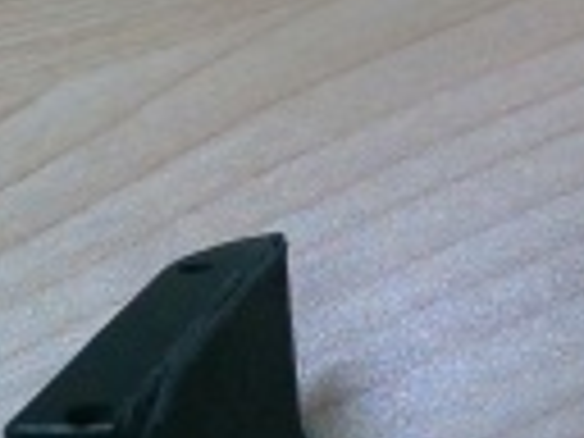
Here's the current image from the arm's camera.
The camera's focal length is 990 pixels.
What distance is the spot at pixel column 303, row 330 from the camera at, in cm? 14.7
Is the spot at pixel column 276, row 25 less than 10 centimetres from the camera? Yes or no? no
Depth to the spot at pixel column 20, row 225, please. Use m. 0.164
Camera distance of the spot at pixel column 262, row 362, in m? 0.096
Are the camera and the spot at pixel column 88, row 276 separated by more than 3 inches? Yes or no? yes
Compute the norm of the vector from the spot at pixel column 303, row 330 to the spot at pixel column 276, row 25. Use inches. 2.2
